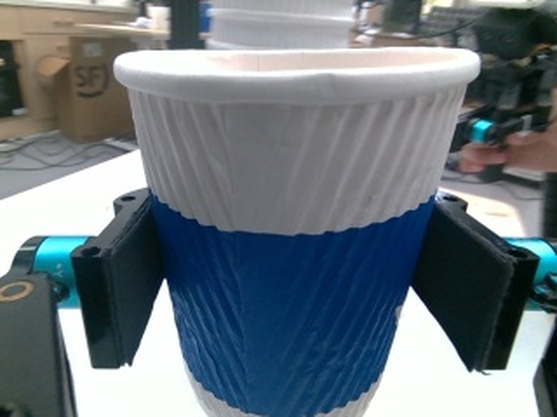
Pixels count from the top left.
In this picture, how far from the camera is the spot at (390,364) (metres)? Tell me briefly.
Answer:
Roughly 0.266 meters.
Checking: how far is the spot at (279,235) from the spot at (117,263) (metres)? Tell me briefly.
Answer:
Around 0.032 meters.
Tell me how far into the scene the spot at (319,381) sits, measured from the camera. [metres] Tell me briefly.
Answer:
I'd estimate 0.081 meters.
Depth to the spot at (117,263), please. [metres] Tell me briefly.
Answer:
It's 0.070 meters away.
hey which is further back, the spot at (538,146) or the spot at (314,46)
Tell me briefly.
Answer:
The spot at (538,146) sits farther back.
